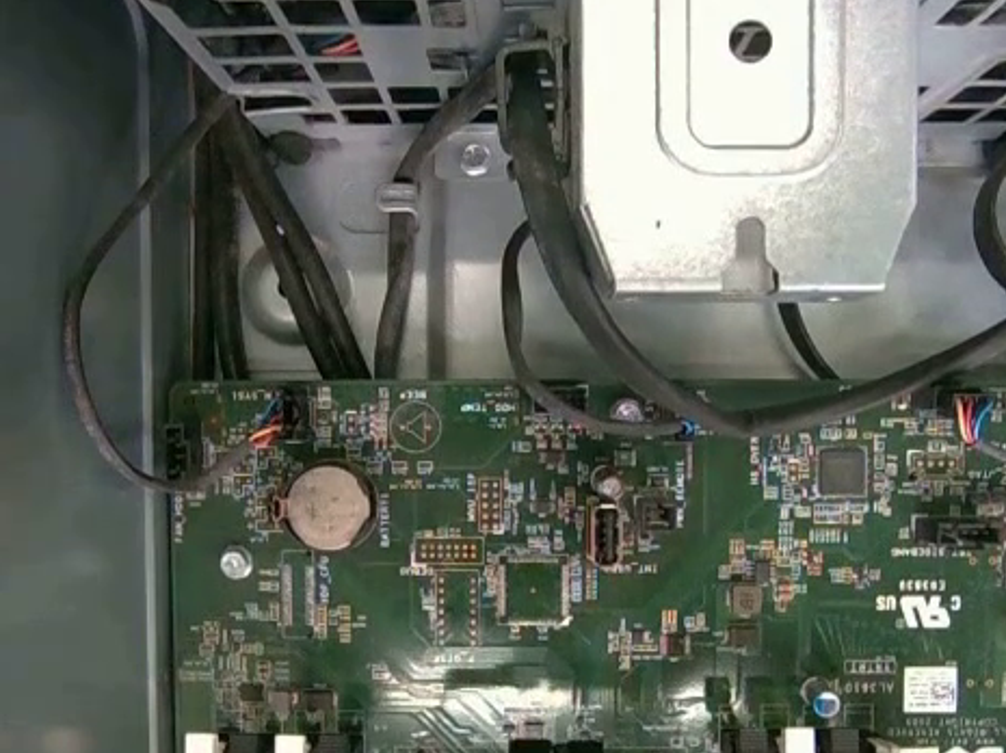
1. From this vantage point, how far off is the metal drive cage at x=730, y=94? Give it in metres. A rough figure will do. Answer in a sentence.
The range from the camera to the metal drive cage at x=730, y=94 is 0.12 m.
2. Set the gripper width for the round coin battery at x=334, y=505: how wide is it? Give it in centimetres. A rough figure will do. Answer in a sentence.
The true width of the round coin battery at x=334, y=505 is 2 cm.
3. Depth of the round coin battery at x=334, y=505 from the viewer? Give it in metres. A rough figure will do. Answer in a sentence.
The estimated depth of the round coin battery at x=334, y=505 from the camera is 0.20 m.
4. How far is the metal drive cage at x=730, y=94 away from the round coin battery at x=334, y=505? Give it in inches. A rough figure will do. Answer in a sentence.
In the real scene, the metal drive cage at x=730, y=94 and the round coin battery at x=334, y=505 are separated by 5 in, point to point.
